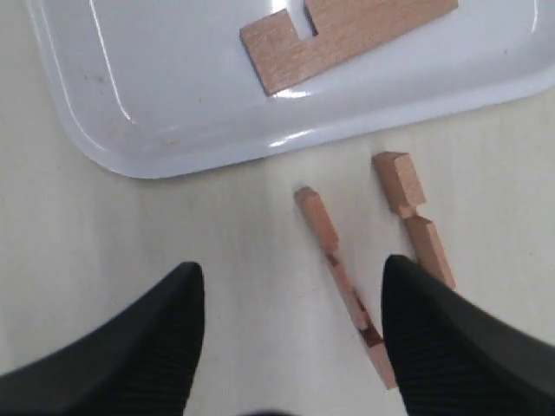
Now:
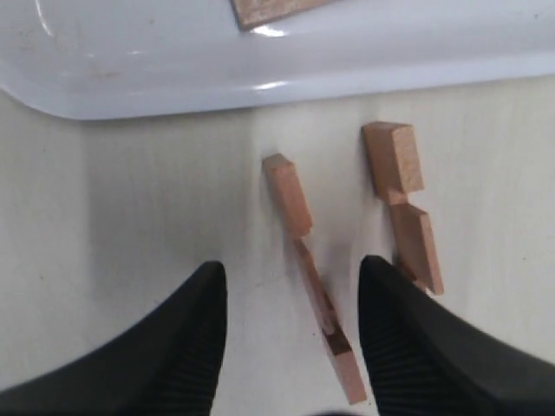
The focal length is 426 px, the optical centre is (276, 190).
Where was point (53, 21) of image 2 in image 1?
[128, 109]
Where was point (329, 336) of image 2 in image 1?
[363, 331]
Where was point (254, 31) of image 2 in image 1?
[277, 96]
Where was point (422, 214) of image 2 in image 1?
[428, 223]
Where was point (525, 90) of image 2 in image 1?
[506, 112]
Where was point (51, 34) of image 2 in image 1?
[129, 118]
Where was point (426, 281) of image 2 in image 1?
[439, 276]
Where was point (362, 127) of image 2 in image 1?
[373, 159]
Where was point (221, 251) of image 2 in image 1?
[268, 271]
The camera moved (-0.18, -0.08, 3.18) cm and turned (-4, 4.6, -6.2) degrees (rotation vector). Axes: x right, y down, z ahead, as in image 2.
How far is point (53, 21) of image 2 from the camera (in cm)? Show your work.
In image 1: (128, 109)
Lens distortion: small
Without the rotation = (128, 109) rotated by (4, -4.6, 6.2) degrees = (97, 56)
Parallax in x = 97 - 53 = 44 px
Pixels from centre = 97 - 276 = -179 px
Depth = (focal length * move right - pixels from centre * move ahead) / parallax = (426 * (-0.18) - (-179) * 3.18) / 44 = (-76.68 - (-569.22)) / 44 = 492.54 / 44 = 11.2 cm
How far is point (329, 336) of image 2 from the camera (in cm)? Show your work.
In image 1: (363, 331)
Lens distortion: small
Without the rotation = (363, 331) rotated by (4, -4.6, 6.2) degrees = (313, 304)
Parallax in y = 304 - 336 = -32 px
Pixels from centre = 304 - 190 = 114 px
Depth = (focal length * move down - pixels from centre * move ahead) / parallax = (426 * (-0.08) - 114 * 3.18) / (-32) = (-34.08 - 362.52) / (-32) = -396.6 / (-32) = 12.4 cm
